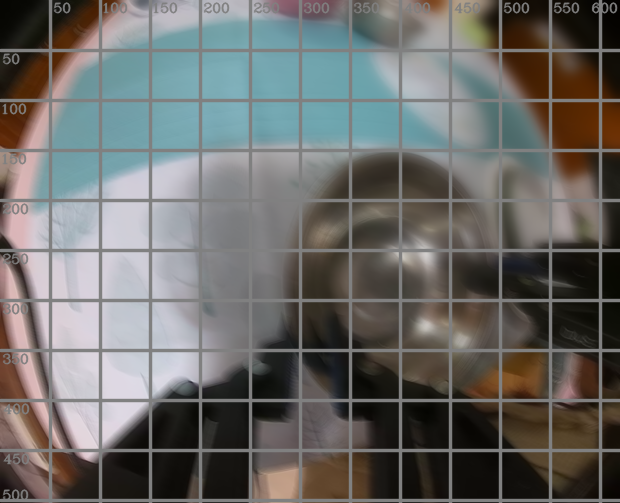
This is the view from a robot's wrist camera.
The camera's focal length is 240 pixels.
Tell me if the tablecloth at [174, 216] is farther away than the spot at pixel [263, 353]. Yes.
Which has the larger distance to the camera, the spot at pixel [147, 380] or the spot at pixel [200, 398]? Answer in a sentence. Between the spot at pixel [147, 380] and the spot at pixel [200, 398], the object deeper in the scene is the spot at pixel [147, 380].
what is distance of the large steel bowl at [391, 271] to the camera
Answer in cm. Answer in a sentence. From where the picture was taken, the large steel bowl at [391, 271] is about 16.4 cm away.
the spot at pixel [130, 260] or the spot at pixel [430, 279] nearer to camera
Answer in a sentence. From the camera's viewpoint, the closer of the spot at pixel [130, 260] and the spot at pixel [430, 279] is the spot at pixel [130, 260].
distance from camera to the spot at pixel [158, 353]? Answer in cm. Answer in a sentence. The camera depth at the spot at pixel [158, 353] is 12.9 cm.
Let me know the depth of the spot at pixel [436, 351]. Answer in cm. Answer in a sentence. The spot at pixel [436, 351] appears at a camera distance of 14.8 cm.
